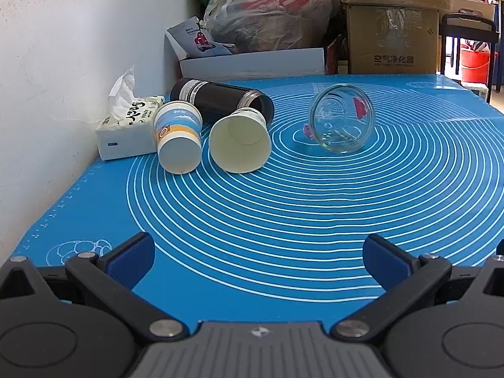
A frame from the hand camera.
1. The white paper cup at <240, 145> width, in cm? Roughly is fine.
Around 7 cm, I'd say.
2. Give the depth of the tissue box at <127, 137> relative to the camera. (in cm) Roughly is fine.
Around 42 cm.
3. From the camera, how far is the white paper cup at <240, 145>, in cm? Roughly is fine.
Somewhere near 35 cm.
